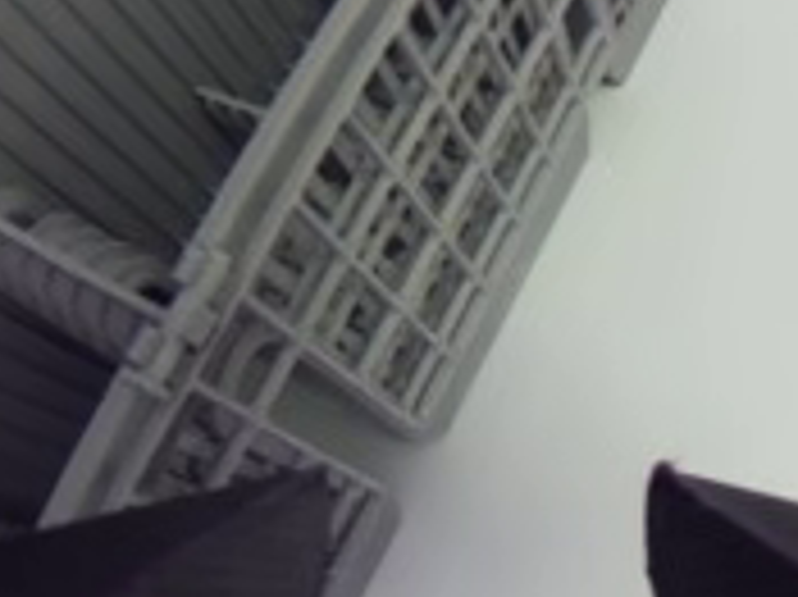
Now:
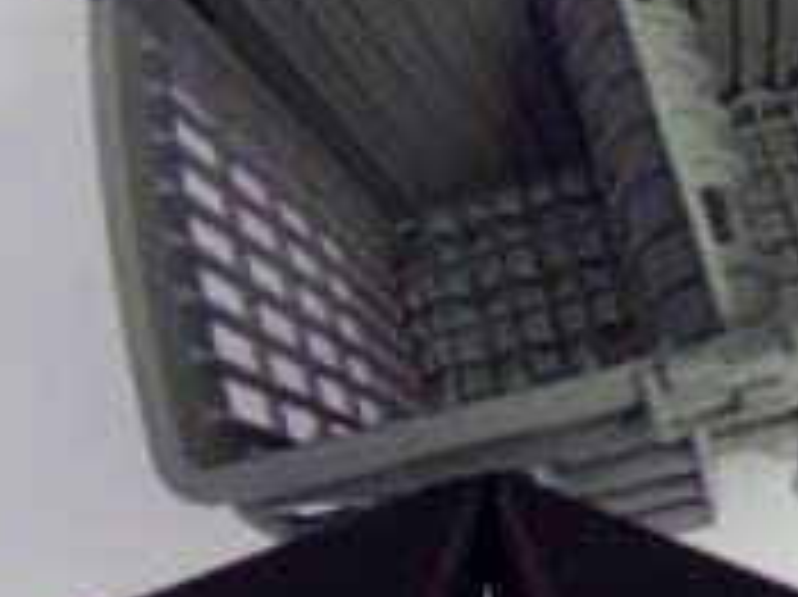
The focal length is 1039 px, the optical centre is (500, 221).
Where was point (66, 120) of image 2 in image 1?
out of view
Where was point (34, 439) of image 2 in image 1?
out of view
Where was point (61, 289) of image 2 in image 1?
out of view
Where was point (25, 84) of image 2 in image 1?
out of view
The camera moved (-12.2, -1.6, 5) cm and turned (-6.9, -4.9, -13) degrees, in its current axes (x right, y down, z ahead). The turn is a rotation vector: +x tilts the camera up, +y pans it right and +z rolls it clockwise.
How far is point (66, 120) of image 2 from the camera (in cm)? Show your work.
Same point in image 1: out of view, so can't triangulate
Estimated depth ≈ 27.2 cm
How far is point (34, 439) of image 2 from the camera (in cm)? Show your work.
Same point in image 1: out of view, so can't triangulate
Estimated depth ≈ 23.9 cm
